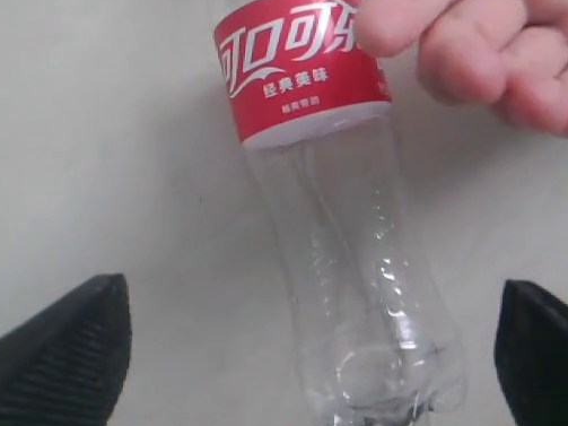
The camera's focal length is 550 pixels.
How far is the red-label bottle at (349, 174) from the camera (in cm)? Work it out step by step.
Actual size ≈ 6.2 cm
Edge pixels: (263, 197), (397, 162)
Size in the image = √((397 − 263)² + (197 − 162)²) = 138 px
Distance = focal length × actual size ÷ size in the image = 550 × 6.2 ÷ 138 = 24.7 cm
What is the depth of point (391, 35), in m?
0.144
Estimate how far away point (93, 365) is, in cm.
10.1
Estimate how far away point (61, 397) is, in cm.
9.1
